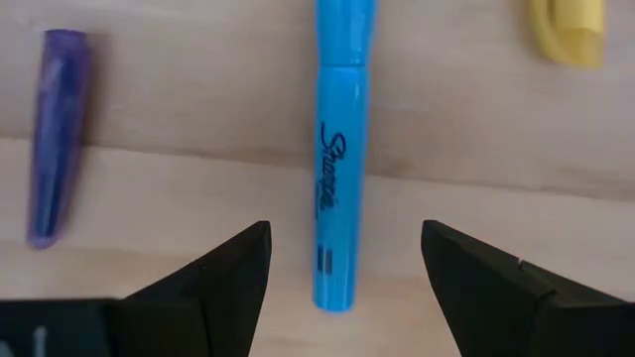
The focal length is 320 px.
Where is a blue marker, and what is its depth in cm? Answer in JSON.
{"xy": [337, 149], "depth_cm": 10.1}
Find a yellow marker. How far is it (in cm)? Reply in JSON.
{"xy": [568, 31], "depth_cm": 9.5}
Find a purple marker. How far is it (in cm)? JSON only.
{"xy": [55, 134], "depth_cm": 10.8}
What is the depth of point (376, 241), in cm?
13.6
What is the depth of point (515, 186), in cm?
12.5
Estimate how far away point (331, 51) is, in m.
0.092
